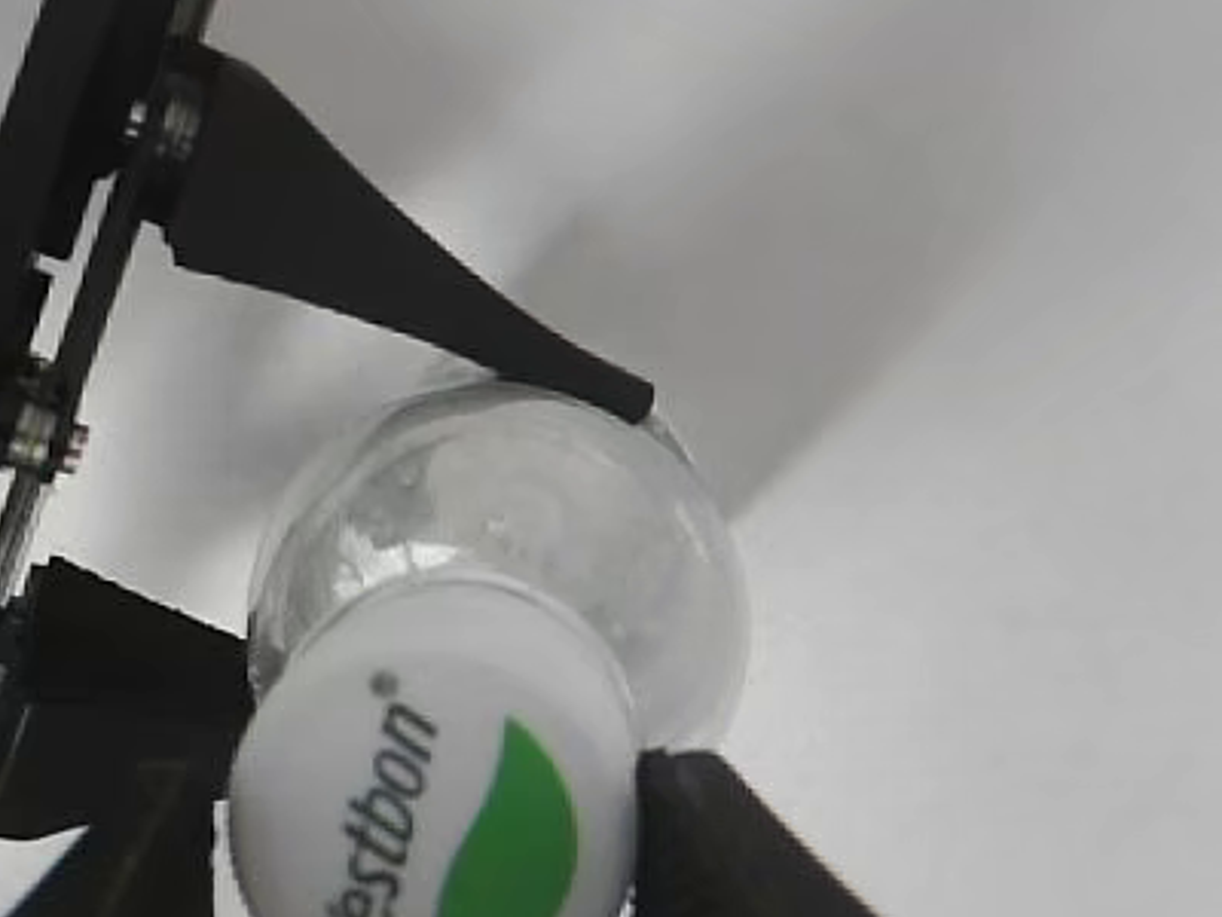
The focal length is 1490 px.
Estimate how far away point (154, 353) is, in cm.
29.1
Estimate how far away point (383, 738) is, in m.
0.112
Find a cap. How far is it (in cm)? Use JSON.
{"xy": [435, 765], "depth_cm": 11.1}
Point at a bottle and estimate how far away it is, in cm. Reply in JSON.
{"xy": [502, 609], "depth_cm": 11.7}
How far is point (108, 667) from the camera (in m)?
0.205
